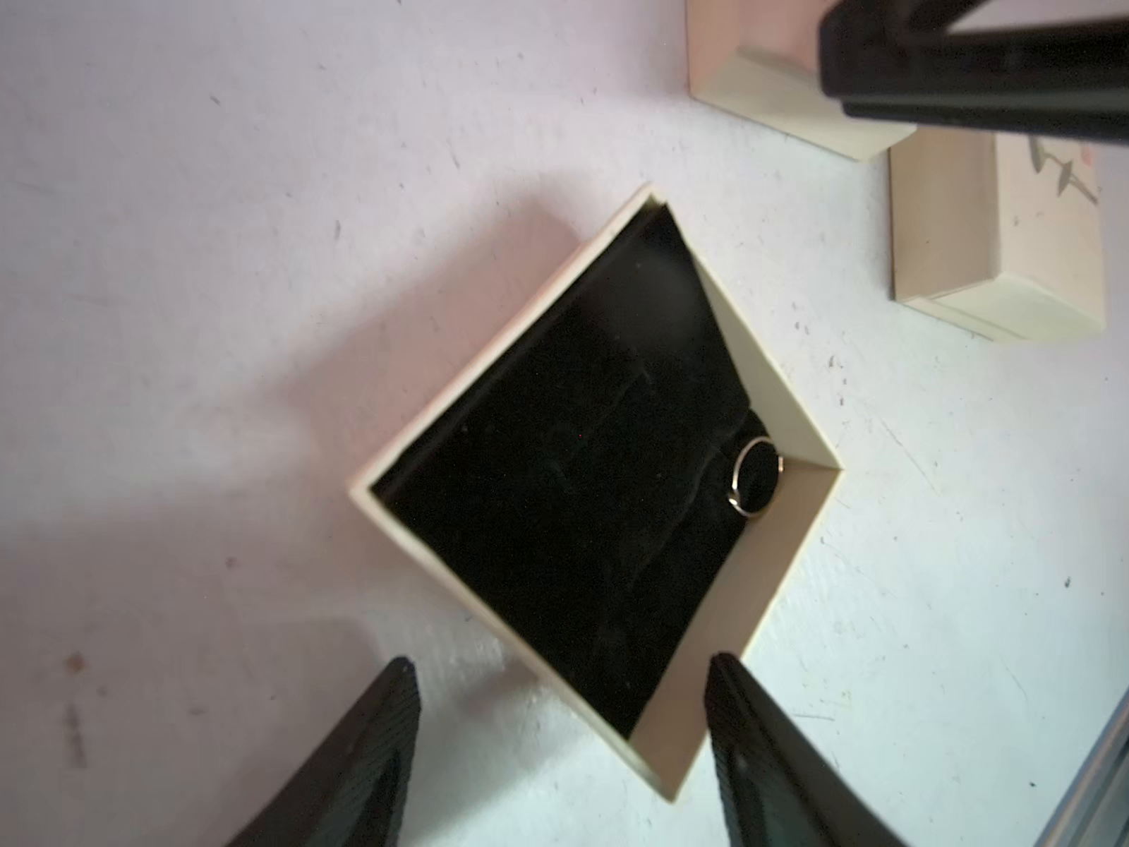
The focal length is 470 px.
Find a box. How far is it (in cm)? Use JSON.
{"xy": [998, 260], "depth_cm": 16.3}
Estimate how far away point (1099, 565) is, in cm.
25.7
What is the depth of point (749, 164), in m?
0.163
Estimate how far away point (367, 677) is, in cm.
10.0
